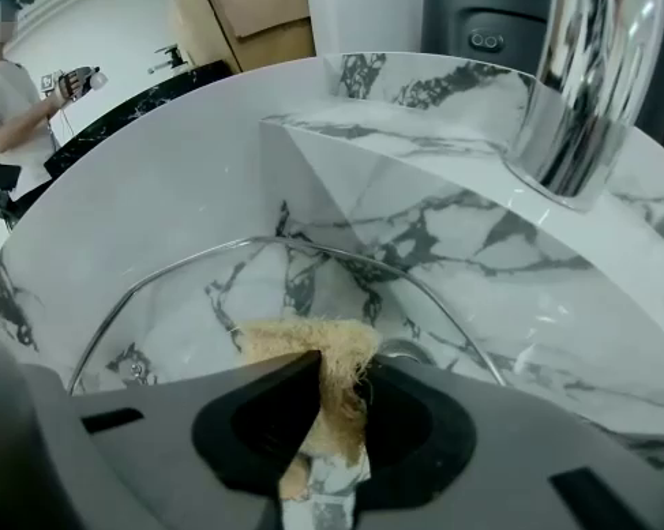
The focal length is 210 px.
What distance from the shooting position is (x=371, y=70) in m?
0.121

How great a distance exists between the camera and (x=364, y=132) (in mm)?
99

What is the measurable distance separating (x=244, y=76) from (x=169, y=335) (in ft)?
0.798

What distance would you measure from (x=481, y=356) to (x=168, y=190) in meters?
0.255

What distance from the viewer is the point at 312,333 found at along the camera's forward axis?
113mm

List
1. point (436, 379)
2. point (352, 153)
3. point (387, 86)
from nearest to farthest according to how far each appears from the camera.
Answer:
1. point (436, 379)
2. point (352, 153)
3. point (387, 86)

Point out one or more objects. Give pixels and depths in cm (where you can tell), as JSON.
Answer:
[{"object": "chrome tap", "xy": [588, 49]}, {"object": "marble sink", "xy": [442, 241], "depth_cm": 8.9}]

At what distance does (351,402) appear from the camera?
0.321ft

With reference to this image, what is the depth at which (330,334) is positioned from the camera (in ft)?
0.362

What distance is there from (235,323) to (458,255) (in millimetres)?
185

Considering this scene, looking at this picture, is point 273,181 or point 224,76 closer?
point 273,181

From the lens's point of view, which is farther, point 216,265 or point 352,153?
point 216,265

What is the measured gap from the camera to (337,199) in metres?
0.136

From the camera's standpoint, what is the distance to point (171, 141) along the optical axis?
0.362 feet

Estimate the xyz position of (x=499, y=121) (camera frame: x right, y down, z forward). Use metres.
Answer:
(0.095, -0.079, 0.081)

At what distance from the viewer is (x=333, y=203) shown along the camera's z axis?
5.68 inches

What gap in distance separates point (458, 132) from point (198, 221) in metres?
0.208

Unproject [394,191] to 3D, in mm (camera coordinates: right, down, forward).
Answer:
(30, -35, 93)
